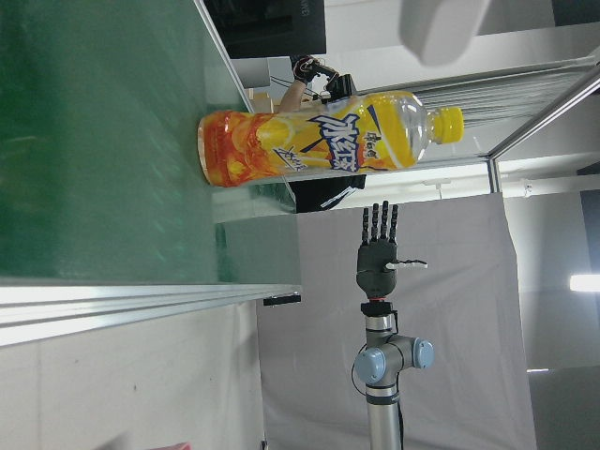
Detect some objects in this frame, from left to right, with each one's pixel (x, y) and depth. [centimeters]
black monitor: [247, 28], 105.8 cm
yellow iced tea bottle: [391, 130], 31.4 cm

